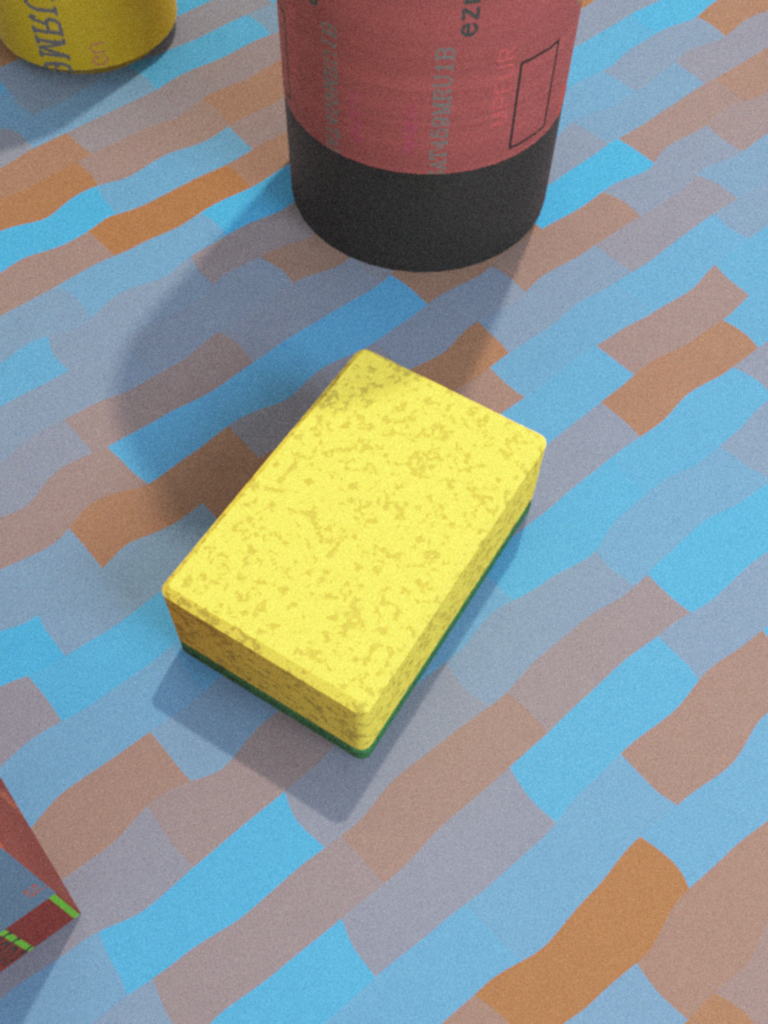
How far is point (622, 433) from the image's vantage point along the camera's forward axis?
0.30m

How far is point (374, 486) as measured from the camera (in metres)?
0.25

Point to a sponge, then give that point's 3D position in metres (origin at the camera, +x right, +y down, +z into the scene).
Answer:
[356,549], at (-0.006, 0.009, 0.244)

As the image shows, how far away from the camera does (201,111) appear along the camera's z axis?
0.38 metres

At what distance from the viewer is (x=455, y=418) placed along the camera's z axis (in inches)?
10.42

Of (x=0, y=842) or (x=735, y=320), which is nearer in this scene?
(x=0, y=842)

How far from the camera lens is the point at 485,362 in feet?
1.04

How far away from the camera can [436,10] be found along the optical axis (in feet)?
0.85

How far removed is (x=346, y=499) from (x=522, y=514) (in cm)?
5.7

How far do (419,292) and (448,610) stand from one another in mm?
124

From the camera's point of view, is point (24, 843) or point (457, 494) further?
point (457, 494)

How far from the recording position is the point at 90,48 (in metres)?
0.37

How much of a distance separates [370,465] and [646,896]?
11.9 centimetres

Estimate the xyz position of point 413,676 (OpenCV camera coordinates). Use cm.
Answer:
(0.7, 4.0, 25.3)

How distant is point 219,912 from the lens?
0.769ft

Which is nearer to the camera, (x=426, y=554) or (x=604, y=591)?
(x=426, y=554)

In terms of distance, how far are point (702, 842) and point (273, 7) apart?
1.128 feet

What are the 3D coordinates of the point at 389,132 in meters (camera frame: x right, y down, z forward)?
(0.002, -0.107, 0.293)
